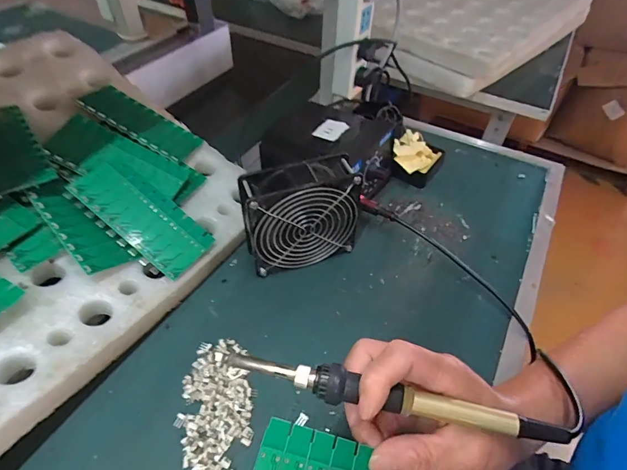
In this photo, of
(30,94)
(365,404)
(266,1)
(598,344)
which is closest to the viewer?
(365,404)

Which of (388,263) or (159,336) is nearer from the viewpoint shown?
(159,336)

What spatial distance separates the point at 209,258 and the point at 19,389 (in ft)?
0.625

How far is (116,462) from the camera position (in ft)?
1.054

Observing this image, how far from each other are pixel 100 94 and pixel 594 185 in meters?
1.987

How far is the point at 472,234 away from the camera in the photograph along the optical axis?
0.501 meters

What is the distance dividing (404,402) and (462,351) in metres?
0.201

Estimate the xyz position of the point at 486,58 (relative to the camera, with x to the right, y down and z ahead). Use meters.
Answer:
(0.304, -0.309, 0.686)

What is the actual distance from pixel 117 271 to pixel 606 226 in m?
1.946

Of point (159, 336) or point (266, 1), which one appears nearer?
point (159, 336)

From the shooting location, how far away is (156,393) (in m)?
0.355

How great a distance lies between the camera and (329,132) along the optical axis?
48.9 centimetres

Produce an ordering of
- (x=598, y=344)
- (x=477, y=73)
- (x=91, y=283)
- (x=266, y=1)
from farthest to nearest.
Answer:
(x=266, y=1) → (x=477, y=73) → (x=91, y=283) → (x=598, y=344)

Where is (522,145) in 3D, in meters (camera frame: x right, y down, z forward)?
(0.941, -0.404, 1.762)

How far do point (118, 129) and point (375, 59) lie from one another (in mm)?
544

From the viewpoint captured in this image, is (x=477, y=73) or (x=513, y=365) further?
(x=477, y=73)

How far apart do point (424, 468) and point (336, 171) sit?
274mm

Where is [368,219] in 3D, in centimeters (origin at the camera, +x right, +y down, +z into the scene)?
(7.2, -2.1, 50.9)

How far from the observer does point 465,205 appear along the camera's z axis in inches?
21.07

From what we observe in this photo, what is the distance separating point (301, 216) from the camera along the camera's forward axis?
39.8 cm

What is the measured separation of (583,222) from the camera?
1.684 metres

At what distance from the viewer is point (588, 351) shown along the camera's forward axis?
0.324m

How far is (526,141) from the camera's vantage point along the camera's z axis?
1.750 m
